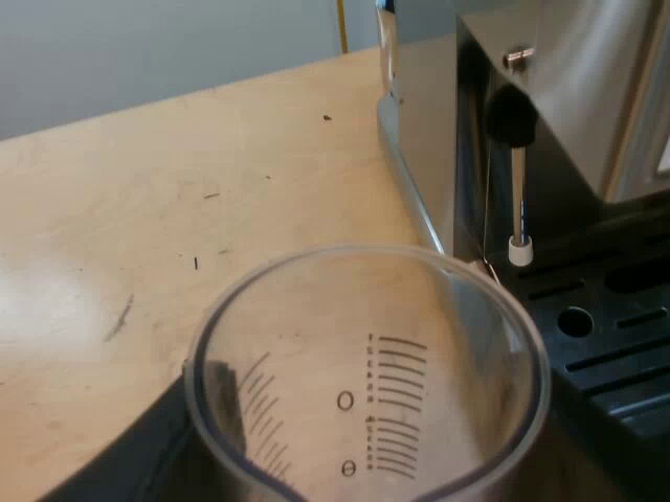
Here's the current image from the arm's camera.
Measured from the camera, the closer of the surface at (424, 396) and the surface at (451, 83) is the surface at (424, 396).
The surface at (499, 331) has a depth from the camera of 11 cm.
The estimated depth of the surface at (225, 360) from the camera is 11 cm.
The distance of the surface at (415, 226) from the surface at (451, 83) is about 17 cm.
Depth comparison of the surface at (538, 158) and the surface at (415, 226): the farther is the surface at (415, 226).
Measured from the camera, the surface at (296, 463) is 14 cm away.
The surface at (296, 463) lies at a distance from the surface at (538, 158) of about 24 cm.
